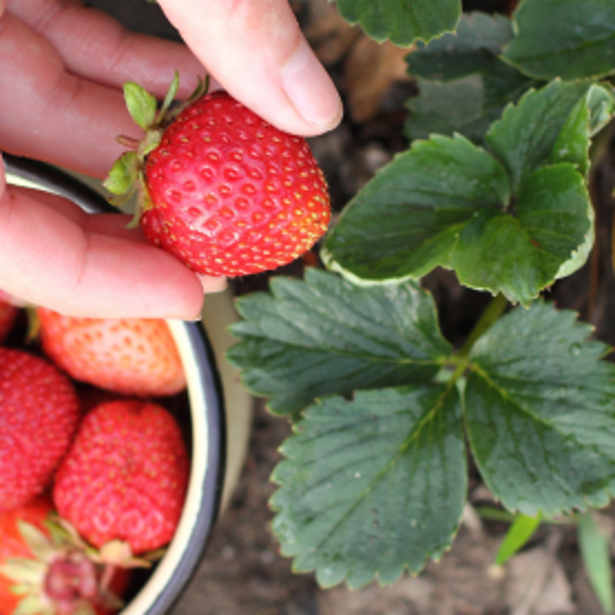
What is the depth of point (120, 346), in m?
0.471
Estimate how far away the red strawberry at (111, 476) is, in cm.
46.6
